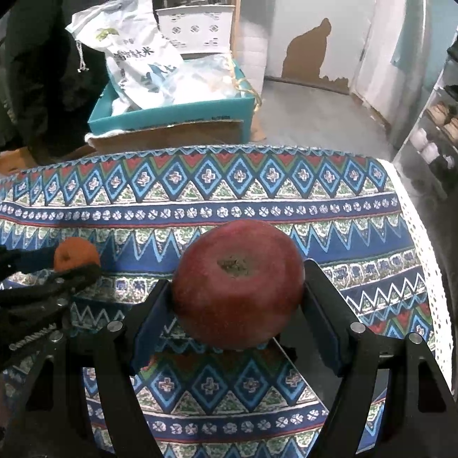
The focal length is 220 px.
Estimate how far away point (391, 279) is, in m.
0.181
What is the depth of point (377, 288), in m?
0.181
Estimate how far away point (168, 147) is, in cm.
43.4
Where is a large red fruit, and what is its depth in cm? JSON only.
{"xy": [238, 282], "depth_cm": 8.9}
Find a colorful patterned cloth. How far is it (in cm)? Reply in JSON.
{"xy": [212, 403], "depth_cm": 13.4}
